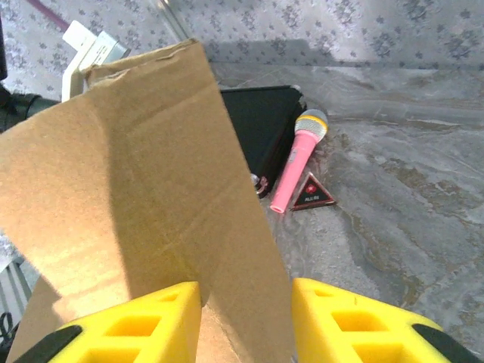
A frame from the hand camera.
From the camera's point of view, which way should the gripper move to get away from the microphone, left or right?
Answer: left
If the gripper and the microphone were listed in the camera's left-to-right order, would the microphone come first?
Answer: no
